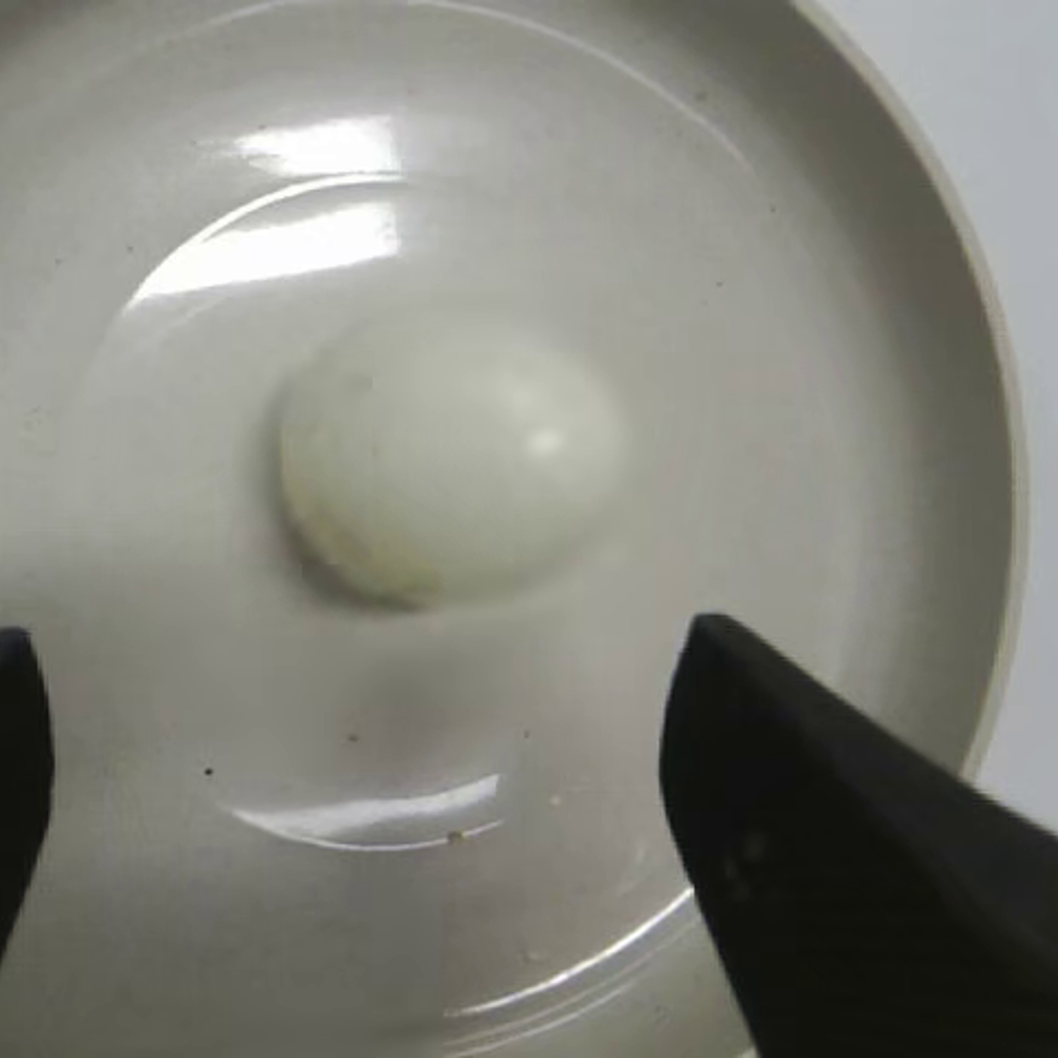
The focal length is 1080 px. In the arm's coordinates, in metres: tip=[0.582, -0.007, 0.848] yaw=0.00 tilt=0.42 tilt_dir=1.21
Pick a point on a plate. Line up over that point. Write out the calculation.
Plate: at (42, 265)
Going straight down, the gripper lands at: (300, 625)
Error right in the image ≈ -0.041 m
Error up in the image ≈ 0.061 m
Image right, in the arm's axes = (cos(yaw), sin(yaw)) = (cos(0.00), sin(0.00)) = (1.000, 0.000)
Image up, in the arm's axes = (-sin(yaw), cos(yaw)) = (0.000, 1.000)
Move = error right · image right + error up · image up = -0.041 · (1.000, 0.000) + 0.061 · (0.000, 1.000) = (-0.041, 0.061) m
New position = tip + move = (0.582, -0.007) + (-0.041, 0.061) = (0.541, 0.054) m
Distance to move = √((-0.041)² + 0.061²) = 0.073 m
Already lined up (within 0.02 m)? 0.073 ≥ 0.02, so no
